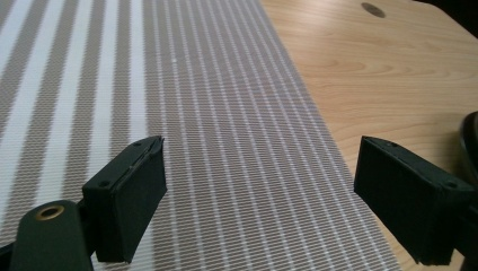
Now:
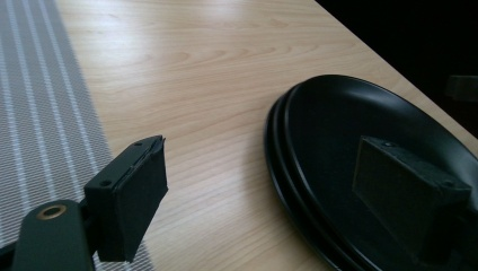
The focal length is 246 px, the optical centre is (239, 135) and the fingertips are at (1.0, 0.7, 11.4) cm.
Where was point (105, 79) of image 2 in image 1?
[311, 75]
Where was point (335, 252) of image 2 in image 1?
out of view
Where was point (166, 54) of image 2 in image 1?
[347, 62]
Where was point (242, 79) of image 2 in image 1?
[412, 94]
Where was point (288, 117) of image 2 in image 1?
out of view
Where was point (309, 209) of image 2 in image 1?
out of view
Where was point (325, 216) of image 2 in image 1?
out of view
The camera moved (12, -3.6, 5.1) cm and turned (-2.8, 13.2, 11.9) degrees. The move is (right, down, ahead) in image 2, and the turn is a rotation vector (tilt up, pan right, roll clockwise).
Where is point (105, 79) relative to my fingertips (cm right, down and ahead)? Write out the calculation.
Match in image 1: (311, 75)
Lens distortion: small
Corrected for the turn = (311, 75) rotated by (2.8, -13.2, -11.9) degrees = (239, 57)
Parallax in x = 239 - 105 = 134 px
Pixels from centre = 239 - 239 = 0 px
Depth = (focal length * move right - pixels from centre * move ahead) / parallax = (246 * 12 - 0 * 5.1) / 134 = (2952 - 0) / 134 = 2952 / 134 = 22.0 cm
Right of the camera = (x - centre x) * depth / focal length = (105 - 239) * 22.0 / 246 = -12.0 cm
Down from the camera = (y - centre y) * depth / focal length = (79 - 135) * 22.0 / 246 = -5.0 cm
Offset = (right, down, depth) - fingertips = (-12.0, -5.0, 22.0) - (1.0, 0.7, 11.4) = (-13.0, -5.7, 10.6) cm
If I closed now, would that point be between the fingertips? no
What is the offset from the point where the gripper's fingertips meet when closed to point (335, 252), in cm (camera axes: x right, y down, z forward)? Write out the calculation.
Match in image 1: out of view, so can't triangulate
Depth by eye: about 14.6 cm
Right of the camera = (x - centre x) * depth / focal length = (335 - 239) * 14.6 / 246 = 5.7 cm
Down from the camera = (y - centre y) * depth / focal length = (252 - 135) * 14.6 / 246 = 6.9 cm
Offset = (right, down, depth) - fingertips = (5.7, 6.9, 14.6) - (1.0, 0.7, 11.4) = (4.7, 6.2, 3.2) cm
If I closed now, would that point be between the fingertips? no
